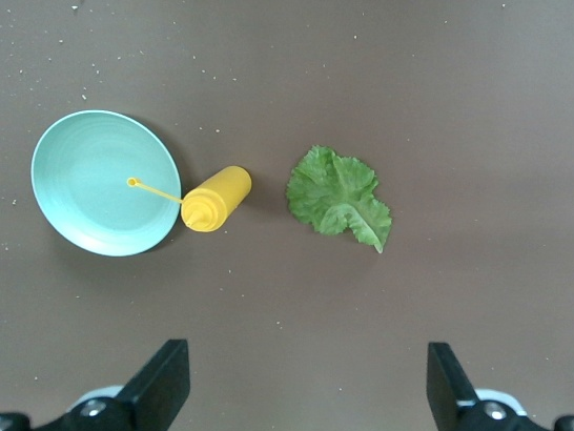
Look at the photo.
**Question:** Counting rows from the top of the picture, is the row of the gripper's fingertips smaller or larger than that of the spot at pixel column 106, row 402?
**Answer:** smaller

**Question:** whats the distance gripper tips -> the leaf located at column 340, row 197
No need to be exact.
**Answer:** 40 cm

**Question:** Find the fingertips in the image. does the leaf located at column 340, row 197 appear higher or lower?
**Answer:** higher

